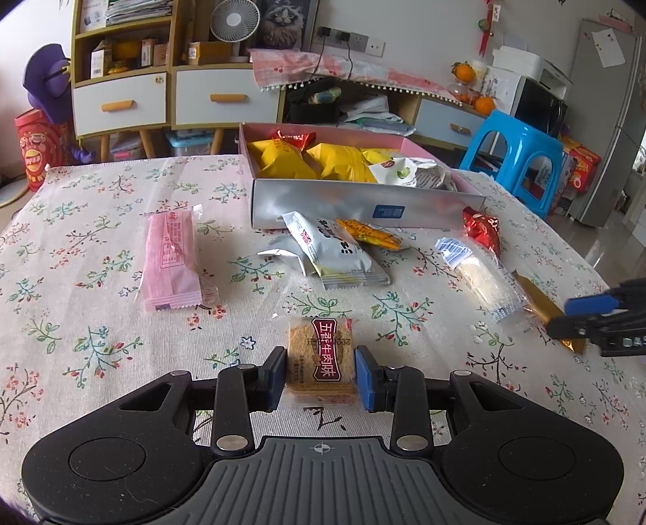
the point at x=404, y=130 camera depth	112 centimeters
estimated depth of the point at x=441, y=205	29 centimeters
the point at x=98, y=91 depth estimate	71 centimeters
